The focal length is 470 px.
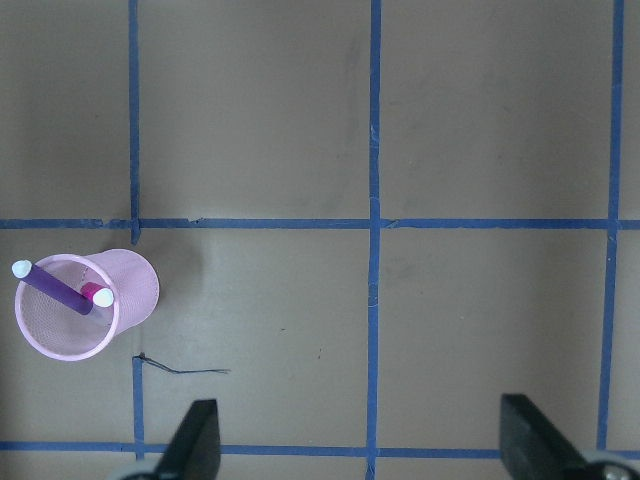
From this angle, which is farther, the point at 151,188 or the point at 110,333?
the point at 151,188

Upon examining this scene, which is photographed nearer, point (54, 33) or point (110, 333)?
point (110, 333)

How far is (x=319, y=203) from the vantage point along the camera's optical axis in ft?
1.554

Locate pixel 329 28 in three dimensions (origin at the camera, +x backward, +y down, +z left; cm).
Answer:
(-46.2, -21.0, -0.7)

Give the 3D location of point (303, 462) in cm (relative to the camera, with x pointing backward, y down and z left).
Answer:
(-49.1, 23.5, 2.0)

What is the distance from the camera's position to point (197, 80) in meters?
0.470

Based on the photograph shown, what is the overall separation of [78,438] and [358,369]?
1.017 feet

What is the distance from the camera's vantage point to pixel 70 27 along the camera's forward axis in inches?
18.51

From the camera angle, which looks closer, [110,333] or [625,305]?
[110,333]

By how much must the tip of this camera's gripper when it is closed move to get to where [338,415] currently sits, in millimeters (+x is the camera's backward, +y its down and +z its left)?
(-327, 126, -5)

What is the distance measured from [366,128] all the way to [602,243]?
264 mm

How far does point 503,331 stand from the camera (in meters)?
0.476

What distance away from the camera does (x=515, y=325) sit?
1.558ft

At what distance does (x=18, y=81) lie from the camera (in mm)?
475

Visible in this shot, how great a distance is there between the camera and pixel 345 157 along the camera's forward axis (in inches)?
18.50

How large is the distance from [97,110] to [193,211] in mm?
142

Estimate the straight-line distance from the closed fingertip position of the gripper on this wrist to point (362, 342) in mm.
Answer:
326

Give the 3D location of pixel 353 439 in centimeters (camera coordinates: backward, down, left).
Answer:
(-48.8, 20.9, -3.3)

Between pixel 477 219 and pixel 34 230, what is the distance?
0.458m

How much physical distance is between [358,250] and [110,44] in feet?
1.073

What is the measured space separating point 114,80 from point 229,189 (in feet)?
0.527

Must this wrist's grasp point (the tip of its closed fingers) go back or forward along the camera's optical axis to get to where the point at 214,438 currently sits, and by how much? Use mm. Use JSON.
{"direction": "back", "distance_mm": 20}

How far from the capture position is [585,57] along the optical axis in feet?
1.497

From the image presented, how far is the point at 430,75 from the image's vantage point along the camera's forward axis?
0.462m

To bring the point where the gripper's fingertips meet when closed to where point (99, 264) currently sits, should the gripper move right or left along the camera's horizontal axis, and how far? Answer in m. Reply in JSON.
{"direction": "left", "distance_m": 0.201}
